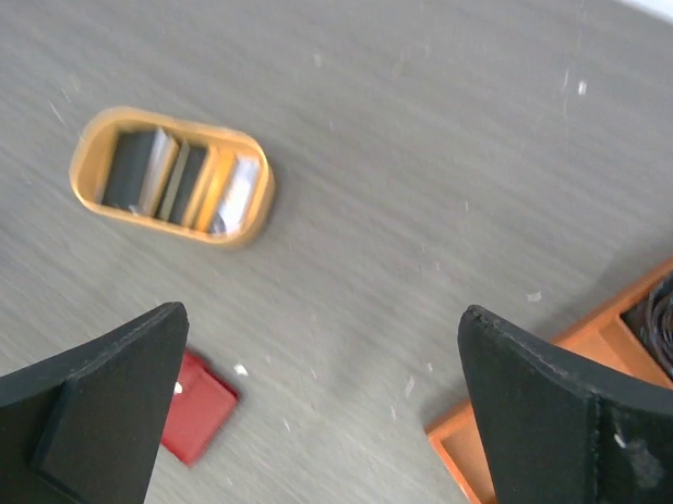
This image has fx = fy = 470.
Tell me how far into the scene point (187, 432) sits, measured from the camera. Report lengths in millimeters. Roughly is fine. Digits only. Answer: 405
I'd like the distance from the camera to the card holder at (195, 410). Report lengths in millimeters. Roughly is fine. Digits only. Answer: 410
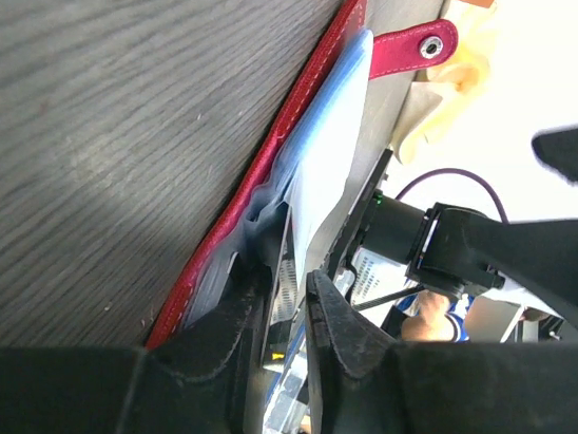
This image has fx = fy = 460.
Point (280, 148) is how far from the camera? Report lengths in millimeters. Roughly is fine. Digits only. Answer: 116
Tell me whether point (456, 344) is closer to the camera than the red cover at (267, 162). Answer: Yes.
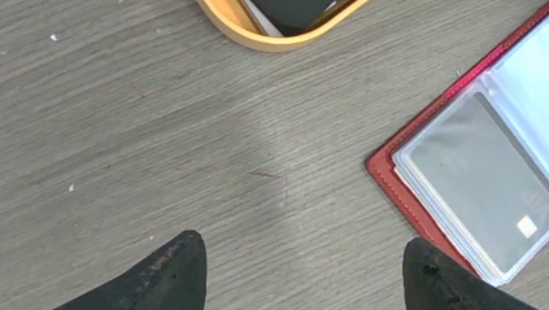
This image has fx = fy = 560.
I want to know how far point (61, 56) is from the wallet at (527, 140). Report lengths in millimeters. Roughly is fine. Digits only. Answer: 244
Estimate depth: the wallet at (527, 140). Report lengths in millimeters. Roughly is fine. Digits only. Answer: 296
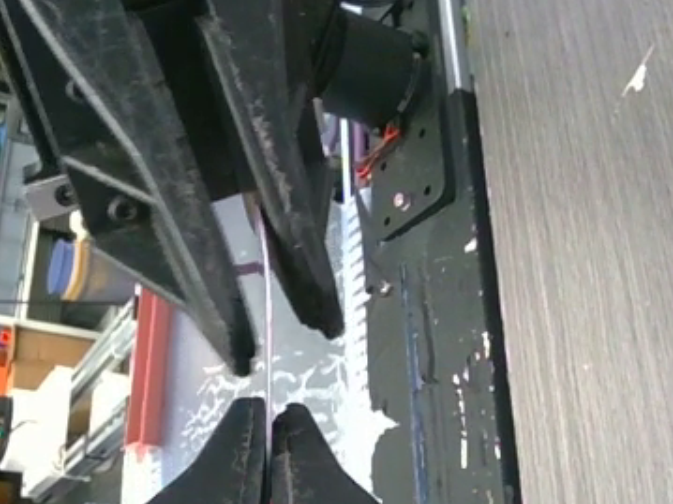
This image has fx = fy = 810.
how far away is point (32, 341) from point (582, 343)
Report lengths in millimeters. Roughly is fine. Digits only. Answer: 3664
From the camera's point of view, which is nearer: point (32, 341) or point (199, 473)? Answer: point (199, 473)
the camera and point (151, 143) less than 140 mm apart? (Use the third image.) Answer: No.
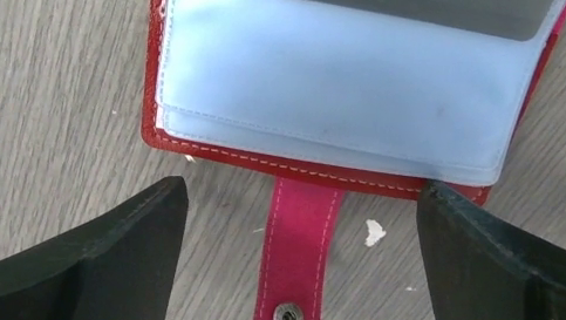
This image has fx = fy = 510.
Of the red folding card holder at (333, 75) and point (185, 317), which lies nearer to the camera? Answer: red folding card holder at (333, 75)
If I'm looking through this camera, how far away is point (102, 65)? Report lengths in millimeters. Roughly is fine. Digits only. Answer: 145
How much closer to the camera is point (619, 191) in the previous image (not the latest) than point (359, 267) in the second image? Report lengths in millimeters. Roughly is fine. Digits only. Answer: 146
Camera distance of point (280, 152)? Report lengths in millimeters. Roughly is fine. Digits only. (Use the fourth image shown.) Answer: 147
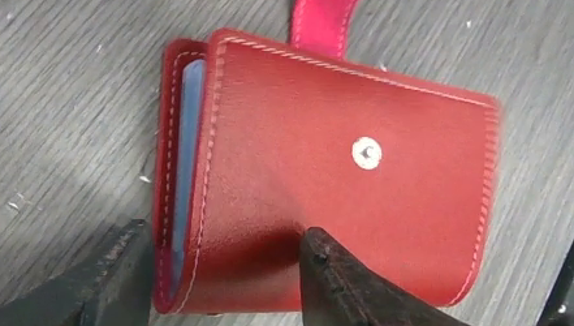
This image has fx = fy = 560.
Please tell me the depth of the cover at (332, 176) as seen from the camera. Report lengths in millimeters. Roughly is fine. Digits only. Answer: 161
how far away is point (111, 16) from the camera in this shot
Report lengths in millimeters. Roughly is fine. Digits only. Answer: 148
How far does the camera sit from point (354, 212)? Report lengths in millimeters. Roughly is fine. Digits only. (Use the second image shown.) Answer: 461
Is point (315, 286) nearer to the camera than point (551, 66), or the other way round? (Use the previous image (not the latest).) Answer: point (551, 66)
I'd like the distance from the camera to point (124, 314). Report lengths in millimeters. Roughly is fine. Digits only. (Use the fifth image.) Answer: 106
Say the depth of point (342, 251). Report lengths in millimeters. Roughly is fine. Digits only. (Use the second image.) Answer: 431
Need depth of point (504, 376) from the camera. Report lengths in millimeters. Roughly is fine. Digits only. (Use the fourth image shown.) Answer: 405
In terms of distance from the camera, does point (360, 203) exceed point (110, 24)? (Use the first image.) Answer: No.
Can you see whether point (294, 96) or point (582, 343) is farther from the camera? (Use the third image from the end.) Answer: point (582, 343)
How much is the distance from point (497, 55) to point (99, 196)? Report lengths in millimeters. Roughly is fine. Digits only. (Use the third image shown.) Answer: 222
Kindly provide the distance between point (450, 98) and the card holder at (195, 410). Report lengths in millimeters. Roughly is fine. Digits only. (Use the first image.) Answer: 379
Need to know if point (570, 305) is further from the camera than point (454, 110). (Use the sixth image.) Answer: Yes.
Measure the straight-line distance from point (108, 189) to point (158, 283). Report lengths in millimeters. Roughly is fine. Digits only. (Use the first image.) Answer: 103
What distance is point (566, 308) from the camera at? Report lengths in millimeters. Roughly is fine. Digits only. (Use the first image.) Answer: 415
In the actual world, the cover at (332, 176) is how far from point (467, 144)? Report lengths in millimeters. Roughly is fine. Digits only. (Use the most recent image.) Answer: 53
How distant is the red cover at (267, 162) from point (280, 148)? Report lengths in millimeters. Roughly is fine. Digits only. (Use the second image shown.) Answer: 7
